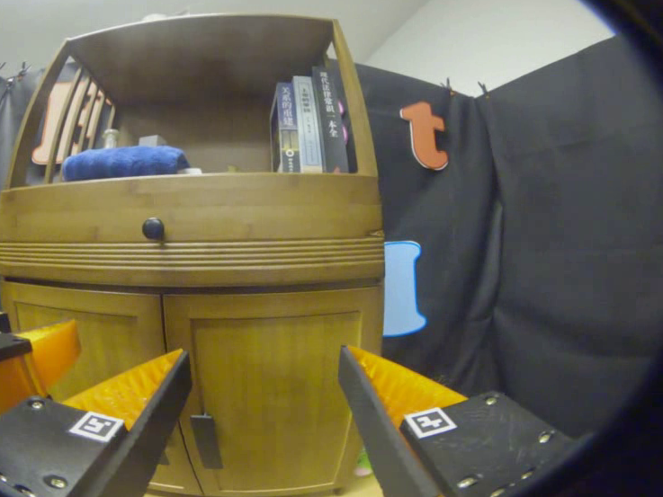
The z-distance from the camera to the spot at (126, 330) is 10.2 in.
The z-distance from the camera to the spot at (157, 158) is 13.4 in.
The z-distance from the camera to the spot at (148, 293) is 10.8 in.
The z-distance from the camera to the spot at (359, 306) is 13.5 in.
